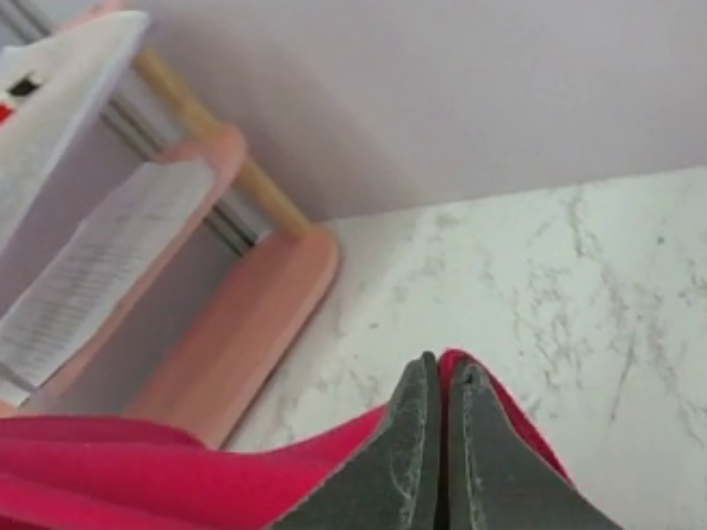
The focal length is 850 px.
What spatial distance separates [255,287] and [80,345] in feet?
0.902

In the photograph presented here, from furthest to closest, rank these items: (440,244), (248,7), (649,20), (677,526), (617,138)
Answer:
(440,244) → (248,7) → (617,138) → (649,20) → (677,526)

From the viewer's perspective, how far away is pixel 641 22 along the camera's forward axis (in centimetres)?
65.2

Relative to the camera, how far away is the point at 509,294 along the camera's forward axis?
78.1 cm

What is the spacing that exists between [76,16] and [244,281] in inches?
13.61

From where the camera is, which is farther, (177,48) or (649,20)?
(177,48)

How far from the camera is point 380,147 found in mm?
919

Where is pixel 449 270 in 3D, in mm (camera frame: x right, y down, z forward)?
(100, 5, 860)

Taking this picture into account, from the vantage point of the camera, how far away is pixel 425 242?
0.916m

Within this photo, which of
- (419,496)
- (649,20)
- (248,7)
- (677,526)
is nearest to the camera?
(419,496)

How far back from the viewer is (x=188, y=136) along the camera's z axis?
1.016m

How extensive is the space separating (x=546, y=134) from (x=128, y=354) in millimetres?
560

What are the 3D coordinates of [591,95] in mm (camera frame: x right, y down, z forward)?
(213, -152, 734)

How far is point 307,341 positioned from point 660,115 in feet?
1.435

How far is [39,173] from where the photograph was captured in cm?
71.8

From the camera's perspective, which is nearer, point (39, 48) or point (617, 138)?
point (617, 138)

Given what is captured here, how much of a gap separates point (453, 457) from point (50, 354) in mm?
744

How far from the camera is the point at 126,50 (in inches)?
29.90

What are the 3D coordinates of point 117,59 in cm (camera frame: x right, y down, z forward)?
(-20.0, -17.7, 75.3)

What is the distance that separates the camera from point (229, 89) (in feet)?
3.112

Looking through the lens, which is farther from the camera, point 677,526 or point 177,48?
point 177,48

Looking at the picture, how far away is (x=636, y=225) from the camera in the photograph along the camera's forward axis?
2.426ft

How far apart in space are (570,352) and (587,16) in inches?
10.94
